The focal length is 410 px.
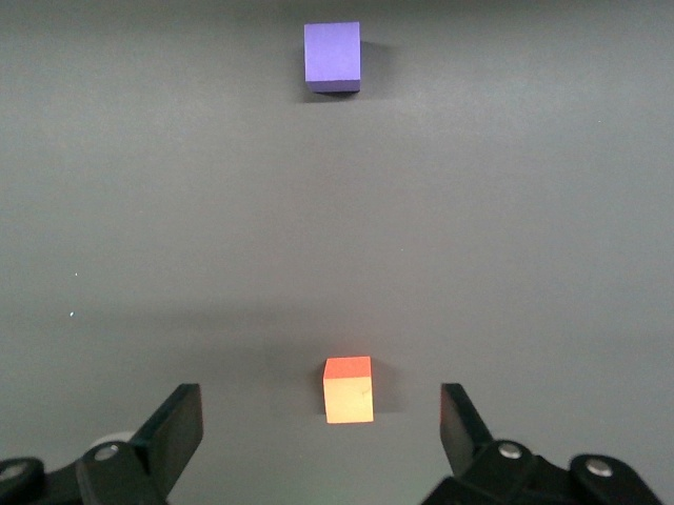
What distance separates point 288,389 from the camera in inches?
22.82

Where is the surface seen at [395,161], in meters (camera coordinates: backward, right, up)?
(-0.514, 0.070, 0.117)

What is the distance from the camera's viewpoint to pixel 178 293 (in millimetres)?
564

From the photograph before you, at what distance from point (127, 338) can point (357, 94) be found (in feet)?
1.519

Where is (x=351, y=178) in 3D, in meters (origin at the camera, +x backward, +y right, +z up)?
(-0.521, 0.015, 0.097)

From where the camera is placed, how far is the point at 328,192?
52.6 cm

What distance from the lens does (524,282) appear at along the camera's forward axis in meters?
0.531

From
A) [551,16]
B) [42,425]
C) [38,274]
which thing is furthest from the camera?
[42,425]

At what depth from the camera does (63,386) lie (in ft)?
1.974

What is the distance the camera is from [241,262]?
1.806 ft

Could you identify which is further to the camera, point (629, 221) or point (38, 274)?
point (38, 274)

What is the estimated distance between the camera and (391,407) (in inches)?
22.62

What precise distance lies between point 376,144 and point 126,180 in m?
0.334

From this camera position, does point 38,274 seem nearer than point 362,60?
No

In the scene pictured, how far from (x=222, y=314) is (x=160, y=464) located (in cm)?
45.9

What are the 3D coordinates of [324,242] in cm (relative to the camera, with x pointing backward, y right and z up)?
(-53.8, -2.0, 1.5)

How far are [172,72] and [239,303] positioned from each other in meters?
0.312

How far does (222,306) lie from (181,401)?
44.2cm

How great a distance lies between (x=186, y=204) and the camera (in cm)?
54.1

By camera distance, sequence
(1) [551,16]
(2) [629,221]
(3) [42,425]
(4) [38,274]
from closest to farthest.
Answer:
(1) [551,16] < (2) [629,221] < (4) [38,274] < (3) [42,425]

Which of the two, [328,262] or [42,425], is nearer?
[328,262]

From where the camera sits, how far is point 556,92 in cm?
48.8

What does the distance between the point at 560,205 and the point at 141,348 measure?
0.602m
